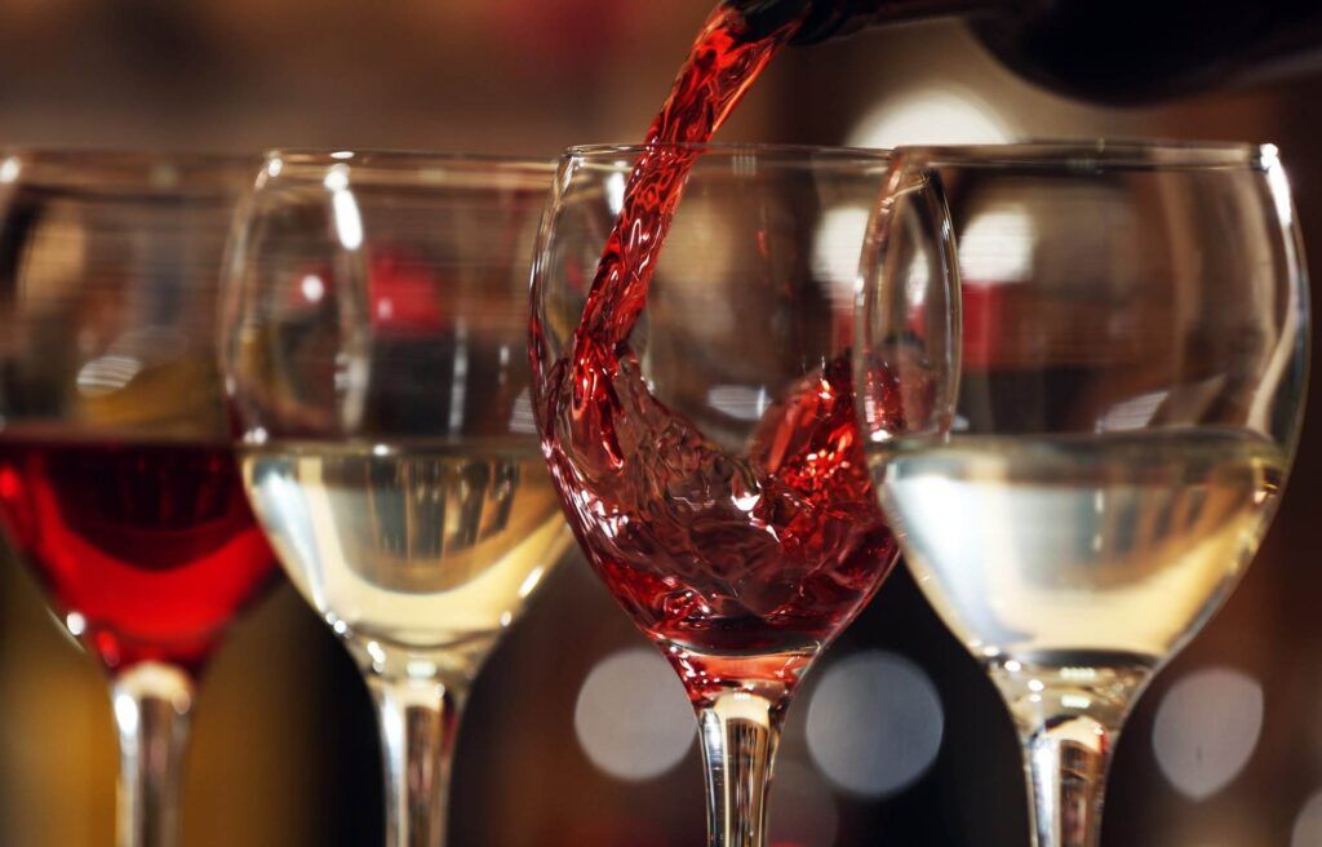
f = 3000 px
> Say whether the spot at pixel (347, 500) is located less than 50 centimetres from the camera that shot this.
No
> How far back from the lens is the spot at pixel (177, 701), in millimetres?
725 millimetres
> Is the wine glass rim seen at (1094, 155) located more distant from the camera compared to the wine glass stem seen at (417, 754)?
No
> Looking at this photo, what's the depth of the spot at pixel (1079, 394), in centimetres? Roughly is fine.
50 centimetres
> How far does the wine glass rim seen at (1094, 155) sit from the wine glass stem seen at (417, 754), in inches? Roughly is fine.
9 inches
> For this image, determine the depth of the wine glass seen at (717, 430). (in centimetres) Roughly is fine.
54 centimetres
